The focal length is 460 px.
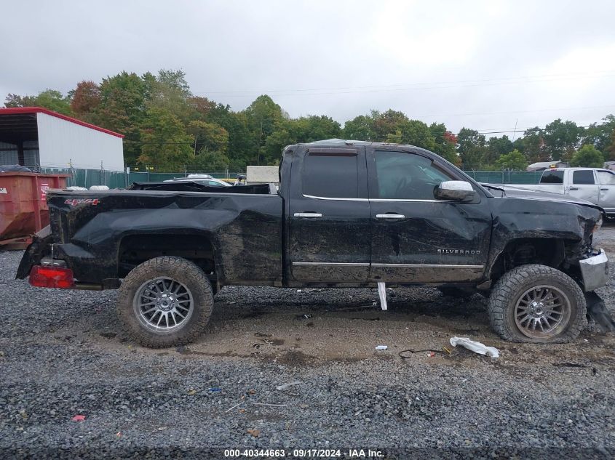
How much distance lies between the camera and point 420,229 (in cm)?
457

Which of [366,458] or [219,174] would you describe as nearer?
[366,458]

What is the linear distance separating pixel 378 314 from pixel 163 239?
2.68 metres

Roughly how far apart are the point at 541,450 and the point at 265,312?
347 cm

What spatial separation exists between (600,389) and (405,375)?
1530 mm

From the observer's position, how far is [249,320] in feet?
17.7

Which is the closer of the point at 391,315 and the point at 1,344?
the point at 1,344

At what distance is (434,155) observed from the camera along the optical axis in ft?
15.9

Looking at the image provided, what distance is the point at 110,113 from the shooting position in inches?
2076

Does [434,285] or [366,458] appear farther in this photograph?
[434,285]

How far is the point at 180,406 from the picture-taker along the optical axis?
343cm

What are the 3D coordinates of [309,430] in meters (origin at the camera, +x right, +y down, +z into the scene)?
(0.01, 1.35, 3.10)

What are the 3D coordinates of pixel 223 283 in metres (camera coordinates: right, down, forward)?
(-0.86, 0.54, 4.71)

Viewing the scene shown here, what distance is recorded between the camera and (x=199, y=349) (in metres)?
4.54

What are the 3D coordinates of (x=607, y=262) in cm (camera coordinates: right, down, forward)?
(319, 35, 491)

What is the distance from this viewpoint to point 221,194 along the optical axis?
15.0 ft

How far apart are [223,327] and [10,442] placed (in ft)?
8.02

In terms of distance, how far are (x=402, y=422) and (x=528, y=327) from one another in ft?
7.37

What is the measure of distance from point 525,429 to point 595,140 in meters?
79.3

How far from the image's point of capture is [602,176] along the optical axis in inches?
582

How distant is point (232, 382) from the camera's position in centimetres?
381

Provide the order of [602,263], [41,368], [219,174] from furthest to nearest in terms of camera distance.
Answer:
[219,174]
[602,263]
[41,368]

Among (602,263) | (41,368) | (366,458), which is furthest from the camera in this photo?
(602,263)
